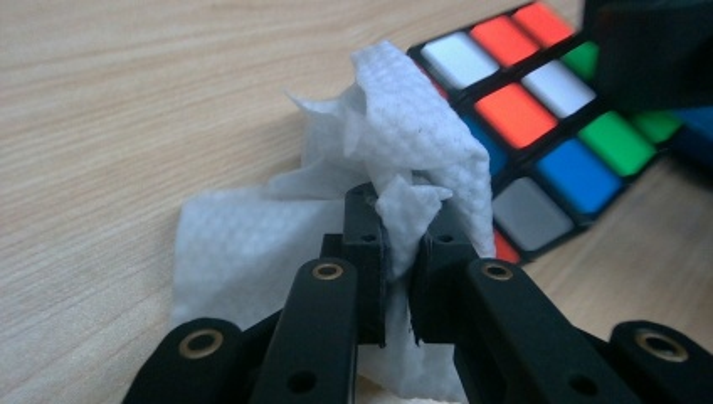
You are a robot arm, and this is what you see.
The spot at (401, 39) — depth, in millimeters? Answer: It's roughly 176 millimeters from the lens.
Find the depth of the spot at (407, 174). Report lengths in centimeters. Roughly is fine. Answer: About 8 centimeters from the camera.
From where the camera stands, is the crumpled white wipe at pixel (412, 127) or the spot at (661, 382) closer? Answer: the spot at (661, 382)
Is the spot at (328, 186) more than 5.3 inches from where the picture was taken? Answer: No.
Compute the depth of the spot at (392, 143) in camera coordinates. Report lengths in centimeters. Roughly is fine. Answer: I'd estimate 8 centimeters.
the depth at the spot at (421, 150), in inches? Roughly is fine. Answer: Maybe 3 inches.
